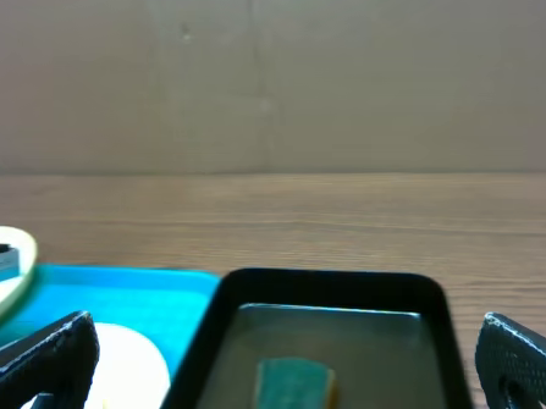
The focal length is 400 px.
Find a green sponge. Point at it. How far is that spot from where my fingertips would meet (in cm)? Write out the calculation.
Where the fingertips would meet: pixel (283, 333), depth ≈ 9.5 cm
Green sponge: pixel (294, 385), depth ≈ 25.7 cm
Ahead = object depth - fingertip depth = 25.7 - 9.5 = 16.2 cm
Right of the fingertips ≈ 0.7 cm
Down from the fingertips ≈ 9.4 cm
Straight-line distance = √(ahead² + right² + down²) = √(16.2² + 0.7² + 9.4²) = 18.7 cm
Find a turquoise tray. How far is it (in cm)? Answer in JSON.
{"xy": [148, 299], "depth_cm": 38.6}
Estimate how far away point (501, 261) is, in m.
0.397
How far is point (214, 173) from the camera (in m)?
0.670
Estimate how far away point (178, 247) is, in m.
0.473
